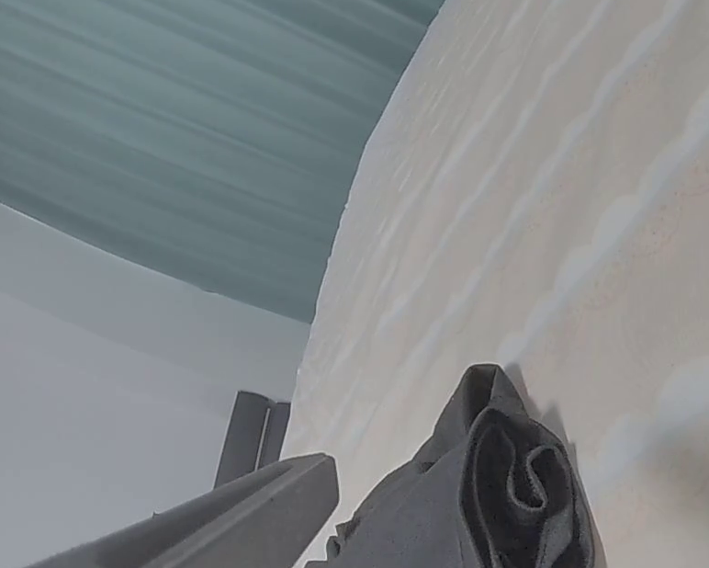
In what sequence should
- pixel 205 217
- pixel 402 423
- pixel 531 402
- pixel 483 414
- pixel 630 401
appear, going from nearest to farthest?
pixel 630 401 < pixel 483 414 < pixel 531 402 < pixel 402 423 < pixel 205 217

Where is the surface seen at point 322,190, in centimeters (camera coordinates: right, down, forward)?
(-14.2, -38.8, 206.3)

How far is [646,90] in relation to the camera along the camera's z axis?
0.162 metres

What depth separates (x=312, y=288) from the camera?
2.495 meters

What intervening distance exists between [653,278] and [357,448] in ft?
1.103

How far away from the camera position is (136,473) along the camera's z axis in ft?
7.578

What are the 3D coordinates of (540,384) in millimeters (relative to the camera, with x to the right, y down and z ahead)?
(72, 42, 181)

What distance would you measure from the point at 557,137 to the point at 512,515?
0.616ft

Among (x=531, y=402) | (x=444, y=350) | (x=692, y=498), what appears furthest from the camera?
(x=444, y=350)

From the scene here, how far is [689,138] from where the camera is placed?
12.9 centimetres

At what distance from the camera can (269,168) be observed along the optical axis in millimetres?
2033

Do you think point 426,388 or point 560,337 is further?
point 426,388

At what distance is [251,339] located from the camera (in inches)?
99.56

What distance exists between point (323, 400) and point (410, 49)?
1.320 meters

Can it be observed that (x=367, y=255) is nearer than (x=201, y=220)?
Yes

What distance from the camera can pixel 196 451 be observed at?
248.1 cm

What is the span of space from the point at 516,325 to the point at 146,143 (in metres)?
2.153

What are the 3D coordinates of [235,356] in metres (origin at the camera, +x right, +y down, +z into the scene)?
(-0.589, 0.351, 2.454)

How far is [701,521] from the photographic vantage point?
0.091 metres

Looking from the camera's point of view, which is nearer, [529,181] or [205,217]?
[529,181]

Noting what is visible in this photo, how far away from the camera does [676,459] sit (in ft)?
0.342

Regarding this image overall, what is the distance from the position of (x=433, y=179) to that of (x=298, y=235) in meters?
1.838

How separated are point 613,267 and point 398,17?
1.585 meters
